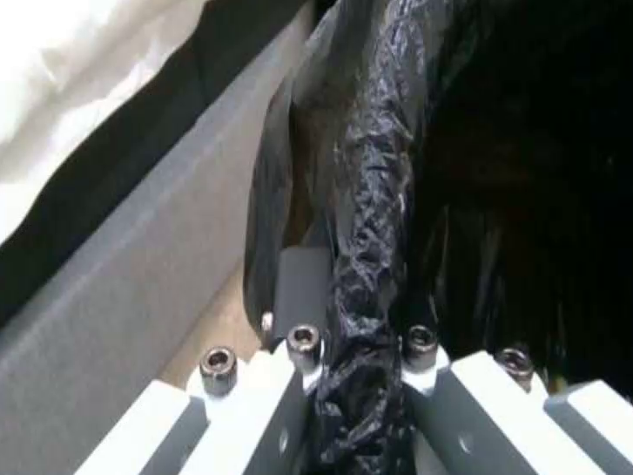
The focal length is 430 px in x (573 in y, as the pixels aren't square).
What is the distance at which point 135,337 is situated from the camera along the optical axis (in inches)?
18.74

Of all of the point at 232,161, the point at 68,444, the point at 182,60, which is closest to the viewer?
the point at 68,444

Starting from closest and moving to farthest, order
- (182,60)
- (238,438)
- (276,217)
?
(238,438) → (276,217) → (182,60)

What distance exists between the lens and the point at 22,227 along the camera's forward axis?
34.3cm

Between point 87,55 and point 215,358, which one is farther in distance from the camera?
point 87,55

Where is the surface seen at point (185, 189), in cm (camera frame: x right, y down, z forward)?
(-16.2, -4.4, 52.3)

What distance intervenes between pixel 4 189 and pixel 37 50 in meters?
0.075

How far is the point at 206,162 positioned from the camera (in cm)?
55.6

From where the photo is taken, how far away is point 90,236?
41.9cm

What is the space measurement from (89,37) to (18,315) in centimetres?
18.7

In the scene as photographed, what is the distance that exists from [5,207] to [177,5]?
232 mm

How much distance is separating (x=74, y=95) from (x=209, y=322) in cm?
31.8

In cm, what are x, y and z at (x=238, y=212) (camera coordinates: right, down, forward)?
(-12.0, -2.9, 64.7)

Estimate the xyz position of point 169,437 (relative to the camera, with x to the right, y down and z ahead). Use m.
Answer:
(-0.027, 0.027, 0.078)

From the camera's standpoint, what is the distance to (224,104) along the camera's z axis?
2.010ft

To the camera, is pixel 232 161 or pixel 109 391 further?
pixel 232 161

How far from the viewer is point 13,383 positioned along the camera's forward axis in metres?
0.349

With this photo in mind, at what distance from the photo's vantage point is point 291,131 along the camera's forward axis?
0.499ft

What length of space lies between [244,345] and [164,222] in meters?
0.175

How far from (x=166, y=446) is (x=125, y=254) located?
0.405m

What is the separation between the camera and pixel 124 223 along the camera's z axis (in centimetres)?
44.6

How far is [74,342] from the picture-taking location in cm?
40.0

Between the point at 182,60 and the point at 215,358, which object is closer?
the point at 215,358
